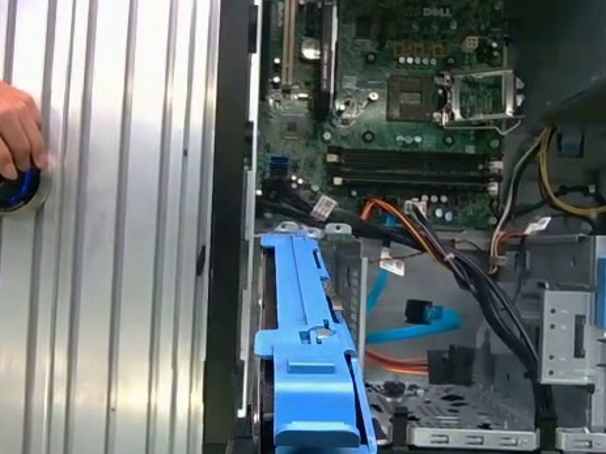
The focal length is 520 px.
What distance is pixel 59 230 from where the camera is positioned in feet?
1.602

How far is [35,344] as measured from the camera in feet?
1.579

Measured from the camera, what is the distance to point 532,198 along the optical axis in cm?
49.9

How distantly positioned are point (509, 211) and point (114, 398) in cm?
41.2

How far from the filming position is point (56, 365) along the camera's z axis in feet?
1.573

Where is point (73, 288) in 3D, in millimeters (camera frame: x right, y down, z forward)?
(-222, 59, 487)

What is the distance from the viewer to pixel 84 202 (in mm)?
491

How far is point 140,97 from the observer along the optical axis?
1.637 feet

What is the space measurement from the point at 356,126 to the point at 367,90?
0.114ft

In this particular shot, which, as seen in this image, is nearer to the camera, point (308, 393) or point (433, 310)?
point (308, 393)

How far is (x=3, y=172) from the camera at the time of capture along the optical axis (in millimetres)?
427

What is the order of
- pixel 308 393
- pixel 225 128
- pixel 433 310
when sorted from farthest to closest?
pixel 225 128 → pixel 433 310 → pixel 308 393

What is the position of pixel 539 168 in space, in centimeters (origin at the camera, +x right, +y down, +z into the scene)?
(20.9, -5.2, 47.5)

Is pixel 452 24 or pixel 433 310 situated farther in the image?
pixel 452 24

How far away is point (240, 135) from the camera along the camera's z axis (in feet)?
1.067

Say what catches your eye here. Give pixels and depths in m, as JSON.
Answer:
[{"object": "slatted table", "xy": [115, 315], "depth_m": 0.489}, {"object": "small round knob", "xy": [3, 183], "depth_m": 0.438}]

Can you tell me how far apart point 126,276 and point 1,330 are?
0.432ft

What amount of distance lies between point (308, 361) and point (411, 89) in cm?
41.8
